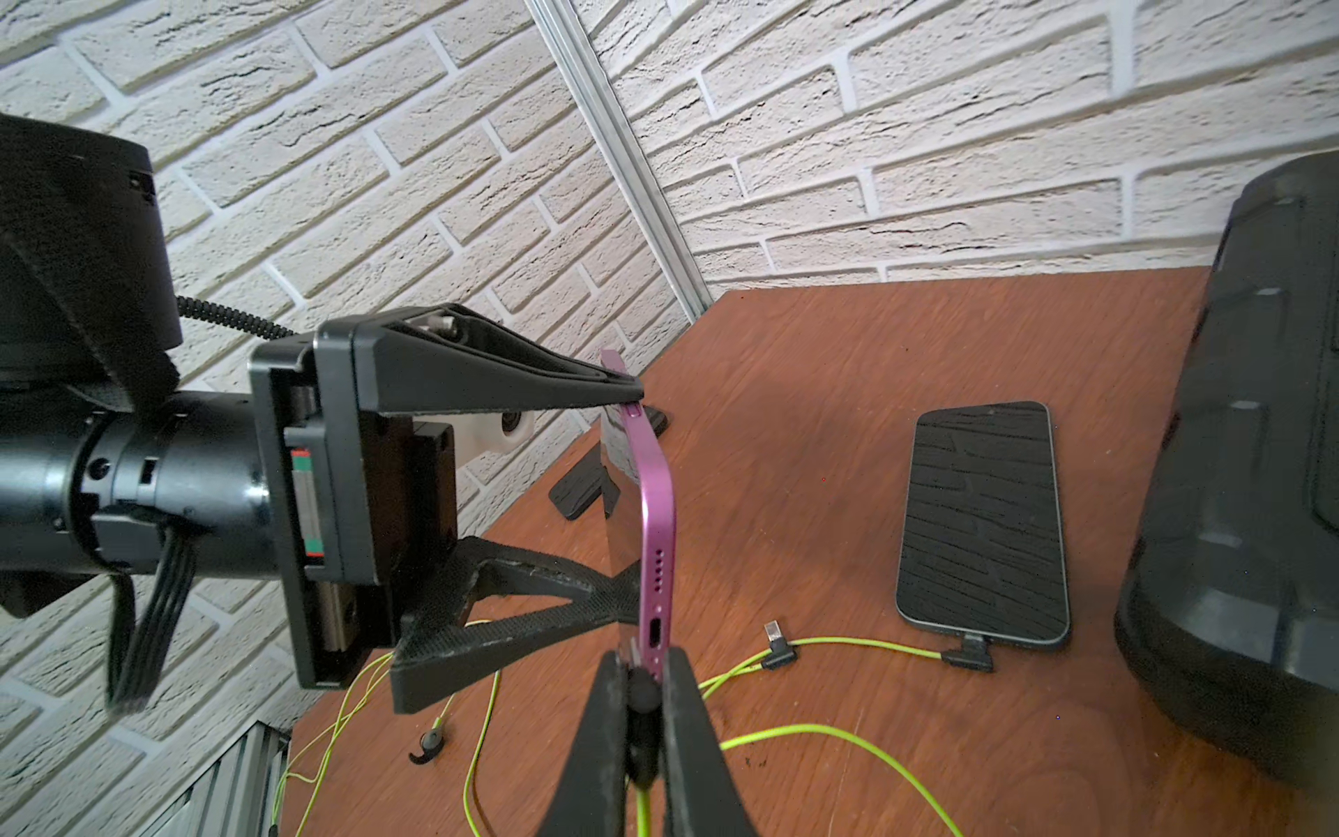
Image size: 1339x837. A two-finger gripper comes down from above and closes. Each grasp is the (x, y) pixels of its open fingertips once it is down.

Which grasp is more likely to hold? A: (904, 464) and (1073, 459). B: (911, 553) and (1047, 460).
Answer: A

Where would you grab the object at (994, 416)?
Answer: [[890, 515], [1091, 522]]

